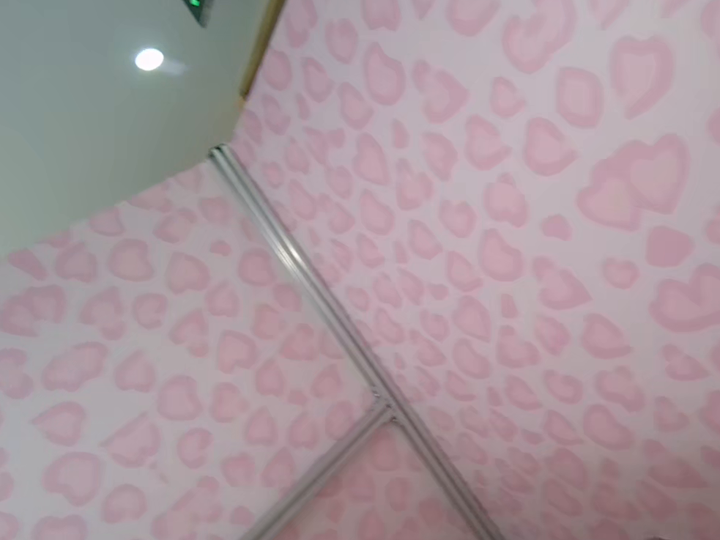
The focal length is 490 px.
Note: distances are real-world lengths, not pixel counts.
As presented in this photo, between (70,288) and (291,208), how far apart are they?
0.37m

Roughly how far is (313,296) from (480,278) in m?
0.38

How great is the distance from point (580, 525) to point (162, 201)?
88.7 cm

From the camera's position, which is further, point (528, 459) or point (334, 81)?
point (528, 459)

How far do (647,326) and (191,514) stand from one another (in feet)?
2.32

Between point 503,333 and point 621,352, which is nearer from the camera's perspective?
point 621,352

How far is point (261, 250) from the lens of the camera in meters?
0.97

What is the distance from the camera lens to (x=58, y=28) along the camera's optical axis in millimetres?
2105

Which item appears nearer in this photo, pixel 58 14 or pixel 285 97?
pixel 285 97

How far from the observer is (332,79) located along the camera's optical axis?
0.72m

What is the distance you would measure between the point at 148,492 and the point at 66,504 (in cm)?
10.3

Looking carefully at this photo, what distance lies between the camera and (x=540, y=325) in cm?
63.6

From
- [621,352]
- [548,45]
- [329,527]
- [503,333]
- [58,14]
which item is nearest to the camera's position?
[548,45]

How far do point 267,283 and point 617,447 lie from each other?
2.132 feet

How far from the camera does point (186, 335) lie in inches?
34.09

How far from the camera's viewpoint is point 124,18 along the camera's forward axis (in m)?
2.26

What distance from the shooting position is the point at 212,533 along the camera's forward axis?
0.78m

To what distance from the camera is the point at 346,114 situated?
2.395 feet

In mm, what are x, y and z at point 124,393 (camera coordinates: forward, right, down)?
(800, -361, 184)

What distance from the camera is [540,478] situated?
30.29 inches

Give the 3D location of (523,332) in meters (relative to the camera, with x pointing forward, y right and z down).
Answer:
(0.663, 0.232, 0.083)

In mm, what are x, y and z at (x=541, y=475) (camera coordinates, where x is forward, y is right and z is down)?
(763, 305, 322)

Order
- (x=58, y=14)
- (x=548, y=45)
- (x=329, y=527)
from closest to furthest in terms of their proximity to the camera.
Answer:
(x=548, y=45)
(x=329, y=527)
(x=58, y=14)
